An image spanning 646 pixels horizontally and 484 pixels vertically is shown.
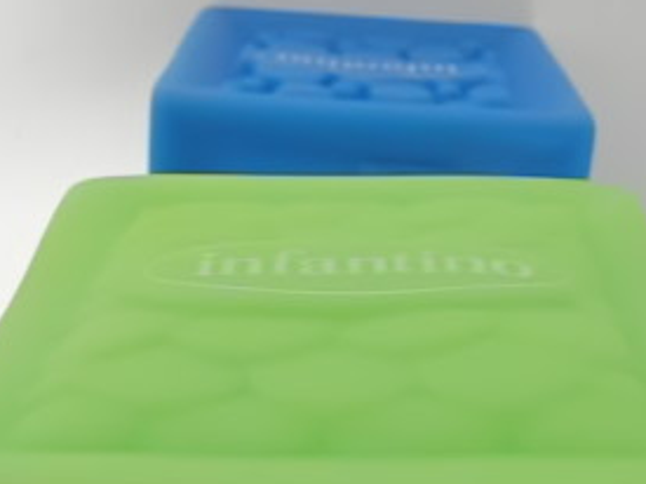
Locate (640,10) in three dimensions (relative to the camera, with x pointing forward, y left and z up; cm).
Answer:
(18.6, -5.1, 3.7)

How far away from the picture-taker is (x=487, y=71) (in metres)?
0.168

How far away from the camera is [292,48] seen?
6.81 inches

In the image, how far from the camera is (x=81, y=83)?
0.195 metres

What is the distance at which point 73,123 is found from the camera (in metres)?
0.198

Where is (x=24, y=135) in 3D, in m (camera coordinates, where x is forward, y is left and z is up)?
(0.199, 0.049, 0.018)

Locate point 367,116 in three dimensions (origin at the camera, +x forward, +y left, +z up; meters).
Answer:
(0.145, -0.005, 0.015)

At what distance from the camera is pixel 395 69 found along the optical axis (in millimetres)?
165

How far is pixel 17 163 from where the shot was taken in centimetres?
20.1

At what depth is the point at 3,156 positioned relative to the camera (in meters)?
0.200

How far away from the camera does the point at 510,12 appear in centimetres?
18.7

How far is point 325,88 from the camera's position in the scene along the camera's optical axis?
6.02 inches
